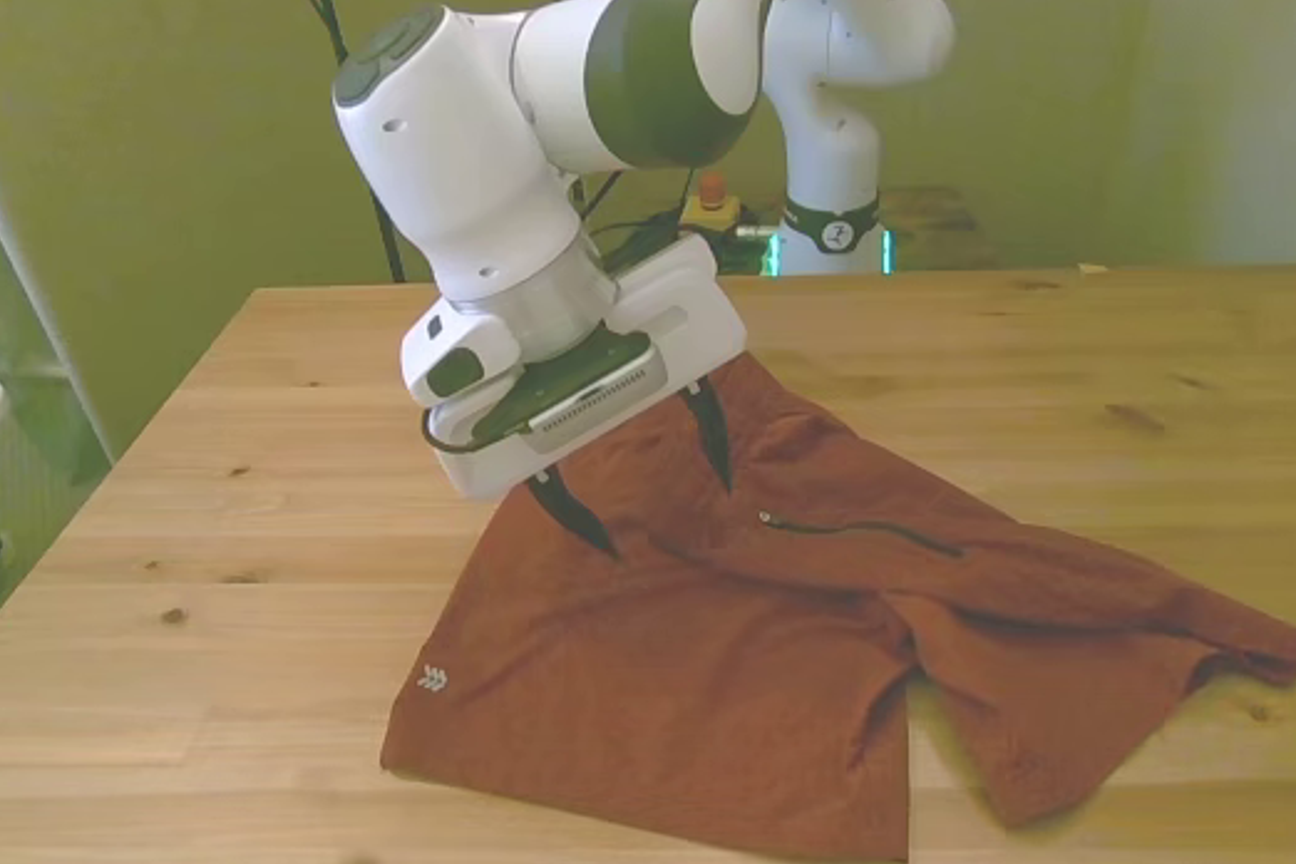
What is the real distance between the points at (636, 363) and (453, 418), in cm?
11.1
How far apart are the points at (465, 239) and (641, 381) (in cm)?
14.7
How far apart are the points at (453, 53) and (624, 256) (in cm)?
15.1
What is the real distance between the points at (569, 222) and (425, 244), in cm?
7.7
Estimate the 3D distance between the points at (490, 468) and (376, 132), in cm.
21.2
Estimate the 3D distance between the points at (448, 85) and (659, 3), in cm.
10.9
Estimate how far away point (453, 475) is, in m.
0.572
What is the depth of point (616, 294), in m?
0.560
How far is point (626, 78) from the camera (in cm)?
46.8
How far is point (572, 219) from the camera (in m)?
0.530
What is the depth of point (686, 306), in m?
0.574
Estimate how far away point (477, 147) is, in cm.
47.4
